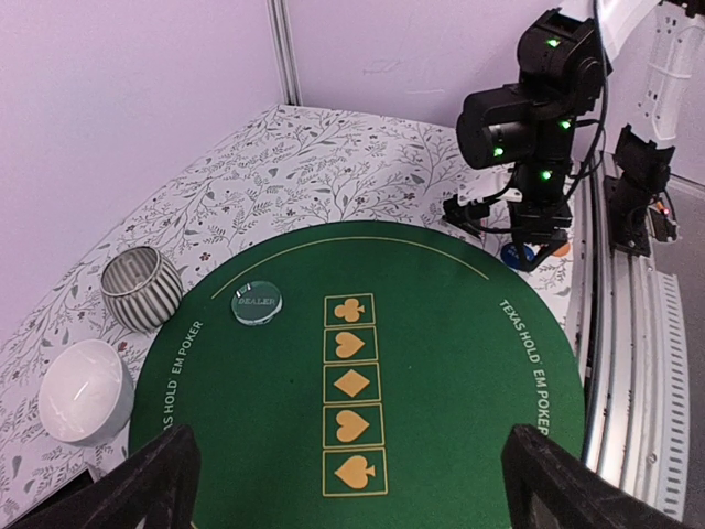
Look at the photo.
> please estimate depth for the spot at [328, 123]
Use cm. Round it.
Estimated at 77 cm.
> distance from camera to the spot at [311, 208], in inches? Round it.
22 in or so.
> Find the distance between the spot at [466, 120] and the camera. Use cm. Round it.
32 cm or so.
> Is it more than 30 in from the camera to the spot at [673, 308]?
no
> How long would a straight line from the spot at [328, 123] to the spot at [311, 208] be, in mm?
I'd say 297 mm.
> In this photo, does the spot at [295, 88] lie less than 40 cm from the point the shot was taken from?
no
